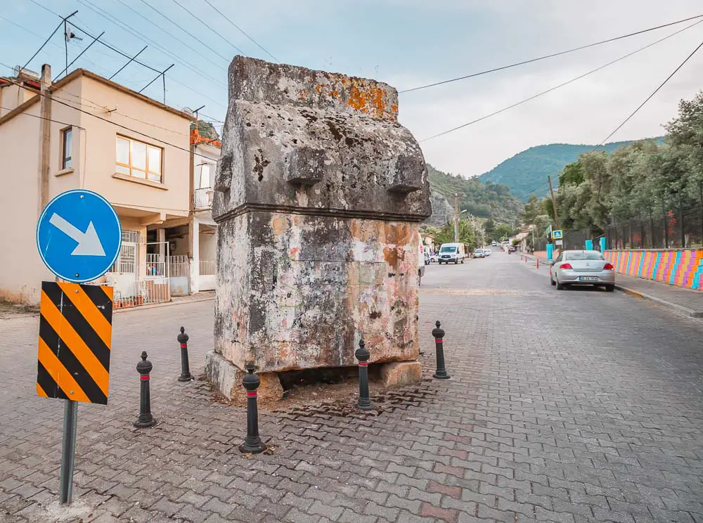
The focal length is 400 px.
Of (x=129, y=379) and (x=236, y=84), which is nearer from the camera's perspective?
(x=236, y=84)

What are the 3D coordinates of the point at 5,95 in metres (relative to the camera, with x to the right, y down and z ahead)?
(-14.50, -6.93, 16.78)

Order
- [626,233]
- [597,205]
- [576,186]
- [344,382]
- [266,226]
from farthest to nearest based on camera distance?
[576,186] > [597,205] > [626,233] > [344,382] > [266,226]

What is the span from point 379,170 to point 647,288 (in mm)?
13968

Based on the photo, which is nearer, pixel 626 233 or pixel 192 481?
pixel 192 481

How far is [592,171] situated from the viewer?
32500mm

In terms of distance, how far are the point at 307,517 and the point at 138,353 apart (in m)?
6.08

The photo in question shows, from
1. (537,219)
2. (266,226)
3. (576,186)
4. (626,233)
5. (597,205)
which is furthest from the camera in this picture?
(537,219)

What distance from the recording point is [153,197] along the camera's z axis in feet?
50.3

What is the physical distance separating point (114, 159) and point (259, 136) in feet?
40.6

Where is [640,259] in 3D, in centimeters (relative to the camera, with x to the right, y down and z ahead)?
(1338, -11, 1858)

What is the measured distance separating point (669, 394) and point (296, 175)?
15.8ft

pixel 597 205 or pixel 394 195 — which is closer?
pixel 394 195

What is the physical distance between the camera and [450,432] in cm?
363

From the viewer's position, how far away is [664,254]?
15.6 m

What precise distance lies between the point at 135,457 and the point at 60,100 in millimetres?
15095

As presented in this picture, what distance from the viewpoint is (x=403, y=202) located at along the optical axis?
481 centimetres

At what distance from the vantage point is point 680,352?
6344 millimetres

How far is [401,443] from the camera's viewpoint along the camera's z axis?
340 cm

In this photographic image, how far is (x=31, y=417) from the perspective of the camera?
428cm

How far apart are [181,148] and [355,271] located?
14.7 meters

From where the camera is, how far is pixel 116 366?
6352 mm

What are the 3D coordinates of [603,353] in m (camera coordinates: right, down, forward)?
(4.01, 1.47, 6.37)
